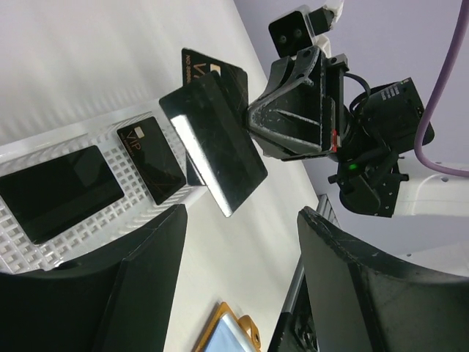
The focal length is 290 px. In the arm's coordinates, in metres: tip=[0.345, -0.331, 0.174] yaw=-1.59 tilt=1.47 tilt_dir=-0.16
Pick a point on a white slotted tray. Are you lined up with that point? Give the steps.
White slotted tray: pixel (20, 257)
Where the gripper would land if lowered straight down: (89, 257)
Error right in the picture ≈ -0.047 m
Error up in the picture ≈ -0.010 m
Picture right, in the arm's axes = (cos(yaw), sin(yaw)) = (cos(-1.59), sin(-1.59)) = (-0.019, -1.000)
Picture up, in the arm's axes = (-sin(yaw), cos(yaw)) = (1.000, -0.019)
Move = error right × picture right + error up × picture up = -0.047 × (-0.019, -1.000) + (-0.010) × (1.000, -0.019) = (-0.009, 0.047) m
Goal = tip + move = (0.345, -0.331) + (-0.009, 0.047) = (0.336, -0.284) m
Length of the move = √((-0.009)² + 0.047²) = 0.048 m
Lined up (within 0.02 m)? 0.048 ≥ 0.02, so no
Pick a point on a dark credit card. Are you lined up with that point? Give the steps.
Dark credit card: pixel (142, 138)
Where the gripper would land if lowered straight down: (89, 257)
Error right in the picture ≈ 0.018 m
Error up in the picture ≈ 0.125 m
Picture right, in the arm's axes = (cos(yaw), sin(yaw)) = (cos(-1.59), sin(-1.59)) = (-0.019, -1.000)
Picture up, in the arm's axes = (-sin(yaw), cos(yaw)) = (1.000, -0.019)
Move = error right × picture right + error up × picture up = 0.018 × (-0.019, -1.000) + 0.125 × (1.000, -0.019) = (0.125, -0.020) m
Goal = tip + move = (0.345, -0.331) + (0.125, -0.020) = (0.470, -0.351) m
Length of the move = √(0.125² + (-0.020)²) = 0.127 m
Lined up (within 0.02 m)? 0.127 ≥ 0.02, so no
